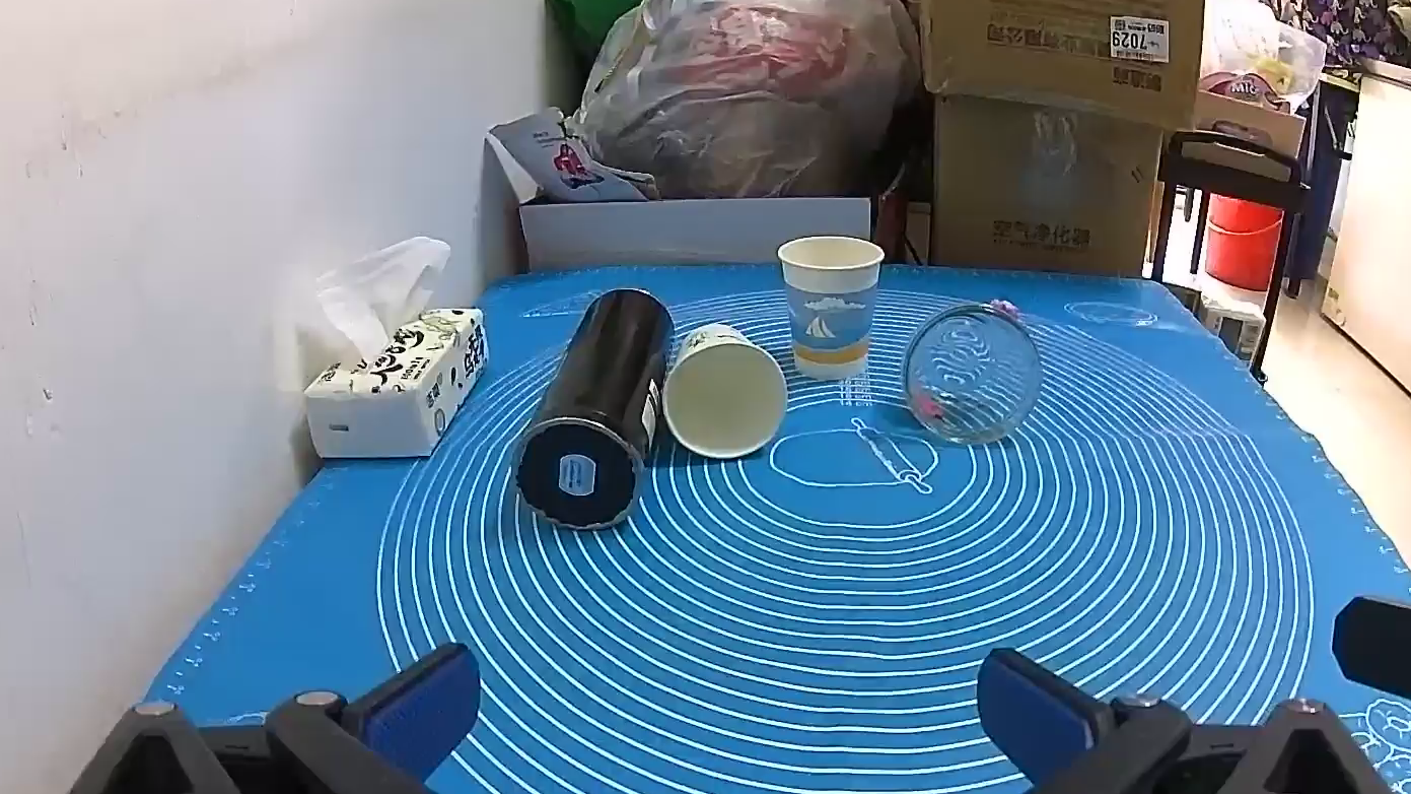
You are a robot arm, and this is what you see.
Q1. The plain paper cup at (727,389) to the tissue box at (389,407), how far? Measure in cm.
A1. 21.3 centimeters

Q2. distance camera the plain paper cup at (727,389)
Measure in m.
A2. 0.424 meters

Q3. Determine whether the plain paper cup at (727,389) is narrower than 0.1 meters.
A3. Yes

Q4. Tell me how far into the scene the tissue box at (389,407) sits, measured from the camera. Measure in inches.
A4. 17.2 inches

